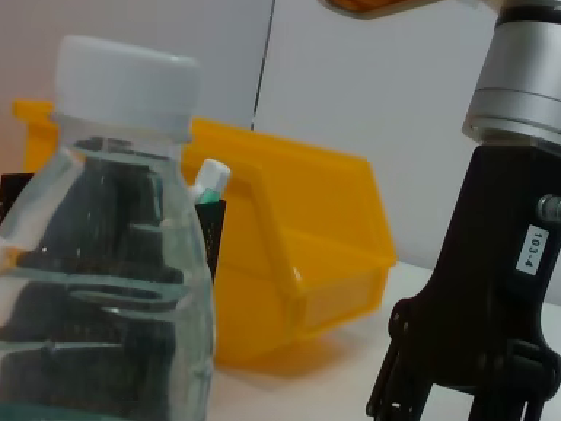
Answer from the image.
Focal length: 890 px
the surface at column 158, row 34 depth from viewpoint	757 mm.
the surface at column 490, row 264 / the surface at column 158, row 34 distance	495 mm.
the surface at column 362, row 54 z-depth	887 mm.
